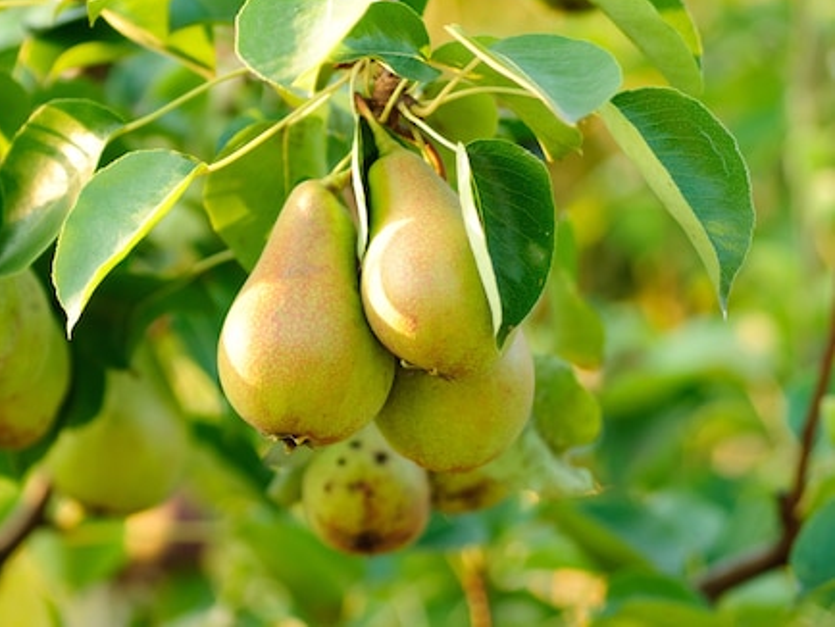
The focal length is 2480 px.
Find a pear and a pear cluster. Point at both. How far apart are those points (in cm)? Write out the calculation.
Pear: at (304, 329), depth ≈ 86.8 cm
Pear cluster: at (376, 351), depth ≈ 88.1 cm
Gap across the image ≈ 2.7 cm
Depth gap = 88.1 - 86.8 = 1.3 cm
Total distance = √(gap across the image² + depth gap²) = √(2.7² + 1.3²) = 3.0 cm
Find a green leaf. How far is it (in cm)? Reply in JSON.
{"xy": [689, 174], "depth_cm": 87.5}
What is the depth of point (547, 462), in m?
1.061
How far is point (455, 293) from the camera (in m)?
0.852
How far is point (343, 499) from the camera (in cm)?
106.9
